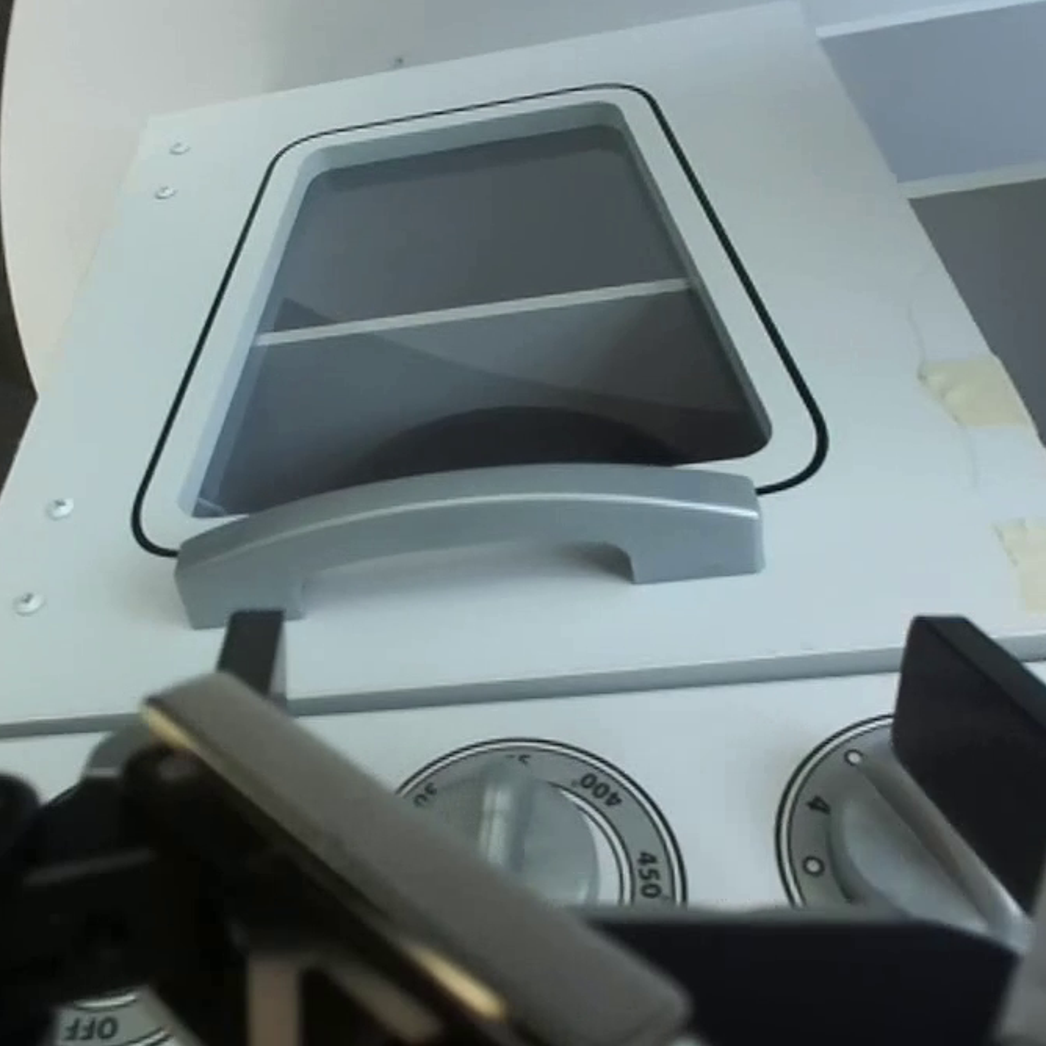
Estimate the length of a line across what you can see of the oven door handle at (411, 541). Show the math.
Real size ~ 12.1 cm
Edges: (176, 566), (758, 506)
Size in pixels = sqrt((758 - 176)**2 + (566 - 506)**2) = 585 px
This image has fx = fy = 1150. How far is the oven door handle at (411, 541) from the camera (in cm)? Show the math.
Depth = focal length * real size / size in pixels = 1150 * 12.1 / 585 = 23.8 cm
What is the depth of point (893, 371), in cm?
26.9
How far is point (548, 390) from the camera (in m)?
0.344
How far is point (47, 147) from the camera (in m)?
0.534
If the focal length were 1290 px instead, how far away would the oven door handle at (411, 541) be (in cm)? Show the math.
Depth = focal length * real size / size in pixels = 1290 * 12.1 / 585 = 26.7 cm
